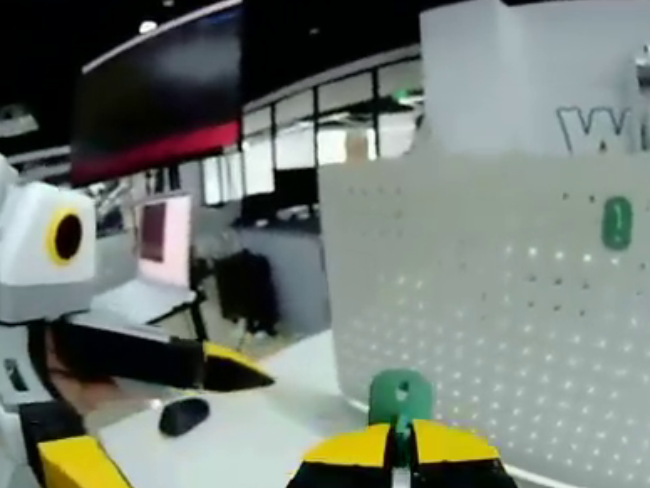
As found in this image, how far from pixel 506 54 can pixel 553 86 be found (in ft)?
1.448

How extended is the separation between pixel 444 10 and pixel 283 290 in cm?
265.0

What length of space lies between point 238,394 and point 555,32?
3033 millimetres

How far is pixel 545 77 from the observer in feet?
7.018

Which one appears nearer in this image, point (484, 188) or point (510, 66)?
point (484, 188)

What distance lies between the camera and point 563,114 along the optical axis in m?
2.097

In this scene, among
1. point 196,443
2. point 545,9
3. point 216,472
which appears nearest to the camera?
point 216,472

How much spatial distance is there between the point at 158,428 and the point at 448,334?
0.487 m

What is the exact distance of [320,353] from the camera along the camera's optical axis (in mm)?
718

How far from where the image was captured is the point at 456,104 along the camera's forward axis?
2.514 m

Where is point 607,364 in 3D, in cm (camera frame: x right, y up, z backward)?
(24.8, -11.0, -23.1)

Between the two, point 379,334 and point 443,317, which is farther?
point 379,334

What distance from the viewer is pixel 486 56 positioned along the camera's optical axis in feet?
7.392

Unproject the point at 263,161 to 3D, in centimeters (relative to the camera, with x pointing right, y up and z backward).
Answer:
(-100.8, 130.0, -554.6)

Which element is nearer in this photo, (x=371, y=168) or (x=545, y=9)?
(x=371, y=168)

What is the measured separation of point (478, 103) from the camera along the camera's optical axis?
238.1 cm

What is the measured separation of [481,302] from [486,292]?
0.044 ft

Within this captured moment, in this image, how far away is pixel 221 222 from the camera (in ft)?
17.022

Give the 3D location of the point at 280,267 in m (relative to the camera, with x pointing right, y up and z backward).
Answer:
(-0.335, -0.172, -2.650)

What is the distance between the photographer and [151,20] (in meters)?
2.218

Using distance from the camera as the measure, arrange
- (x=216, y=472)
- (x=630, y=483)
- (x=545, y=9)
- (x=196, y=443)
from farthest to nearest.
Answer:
(x=545, y=9)
(x=196, y=443)
(x=216, y=472)
(x=630, y=483)

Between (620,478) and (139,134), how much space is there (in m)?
1.027

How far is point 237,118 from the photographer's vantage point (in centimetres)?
65.4
